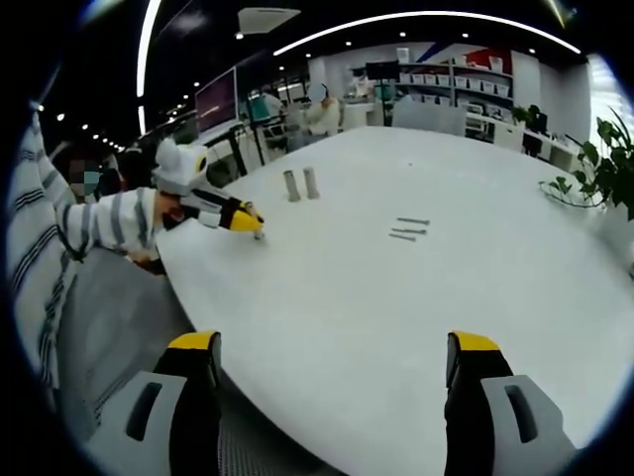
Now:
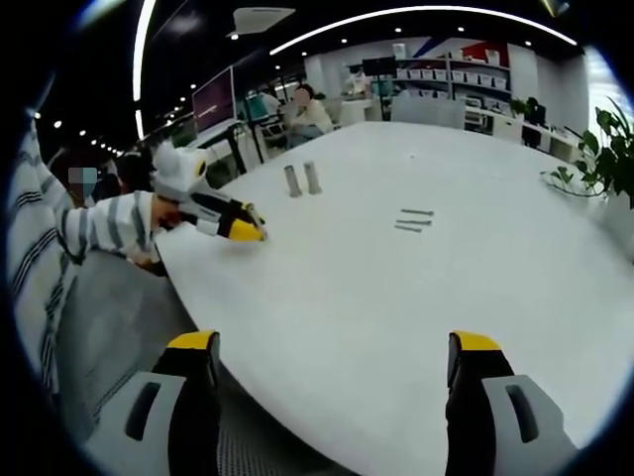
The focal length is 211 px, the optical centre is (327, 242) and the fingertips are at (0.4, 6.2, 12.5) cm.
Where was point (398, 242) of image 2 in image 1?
[393, 250]
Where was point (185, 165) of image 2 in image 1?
[186, 160]
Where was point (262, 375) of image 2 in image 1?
[258, 376]
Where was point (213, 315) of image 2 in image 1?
[211, 316]
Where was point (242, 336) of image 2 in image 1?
[239, 336]
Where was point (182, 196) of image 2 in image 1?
[183, 190]
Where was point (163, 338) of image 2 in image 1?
[163, 338]
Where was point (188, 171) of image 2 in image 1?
[189, 165]
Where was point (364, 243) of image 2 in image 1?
[359, 250]
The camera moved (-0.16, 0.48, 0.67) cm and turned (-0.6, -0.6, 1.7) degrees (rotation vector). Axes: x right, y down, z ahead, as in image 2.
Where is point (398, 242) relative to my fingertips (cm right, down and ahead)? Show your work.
Match in image 1: (393, 250)
Lens distortion: small
Without the rotation = (393, 250) rotated by (0.6, 0.6, -1.7) degrees = (396, 246)
Parallax in y = 246 - 242 = 4 px, too small to triangulate
Depth ≈ 26.6 cm
Right of the camera ≈ 9.3 cm
Down from the camera ≈ 0.0 cm
Offset = (right, down, depth) - fingertips = (9.3, 0.0, 26.6) - (0.4, 6.2, 12.5) = (8.9, -6.2, 14.1) cm
Would closing now pinch that exact spot? no
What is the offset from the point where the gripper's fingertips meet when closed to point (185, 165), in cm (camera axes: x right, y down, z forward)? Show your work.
Match in image 1: (186, 160)
Lens distortion: too large to triangulate
Depth ≈ 21.8 cm
Right of the camera ≈ -18.7 cm
Down from the camera ≈ -10.2 cm
Offset = (right, down, depth) - fingertips = (-18.7, -10.2, 21.8) - (0.4, 6.2, 12.5) = (-19.1, -16.4, 9.3) cm
Would closing now pinch that exact spot? no
